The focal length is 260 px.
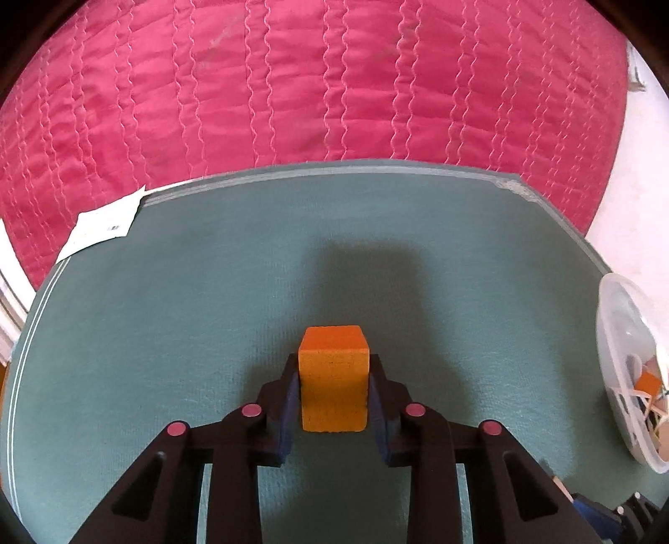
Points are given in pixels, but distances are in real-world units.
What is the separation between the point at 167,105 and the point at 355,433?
1.372 feet

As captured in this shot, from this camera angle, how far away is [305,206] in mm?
241

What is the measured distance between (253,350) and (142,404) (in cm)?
8.1

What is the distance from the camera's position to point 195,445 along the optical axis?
6.4 centimetres

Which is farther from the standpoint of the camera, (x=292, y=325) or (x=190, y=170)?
(x=190, y=170)

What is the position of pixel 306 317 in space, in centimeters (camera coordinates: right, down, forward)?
(-1.8, 1.5, 15.7)

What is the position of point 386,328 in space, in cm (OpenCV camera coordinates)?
(3.1, 2.1, 15.4)

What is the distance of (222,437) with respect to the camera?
64mm

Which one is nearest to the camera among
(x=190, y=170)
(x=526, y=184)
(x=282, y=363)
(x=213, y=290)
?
(x=282, y=363)

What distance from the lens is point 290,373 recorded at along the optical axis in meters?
0.103

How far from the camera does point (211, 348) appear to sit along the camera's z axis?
0.458 ft

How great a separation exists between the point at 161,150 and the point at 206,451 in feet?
1.269

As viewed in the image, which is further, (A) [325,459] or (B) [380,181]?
(B) [380,181]

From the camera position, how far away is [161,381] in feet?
0.400

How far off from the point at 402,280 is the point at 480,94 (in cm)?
37.7

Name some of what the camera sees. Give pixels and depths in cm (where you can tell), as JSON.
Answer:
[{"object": "white paper tag", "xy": [105, 224]}, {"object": "green mat", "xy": [167, 335], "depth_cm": 14.3}, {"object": "orange block", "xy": [333, 385], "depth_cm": 10.7}]

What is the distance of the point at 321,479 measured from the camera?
0.317 feet

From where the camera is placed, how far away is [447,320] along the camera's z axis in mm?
158
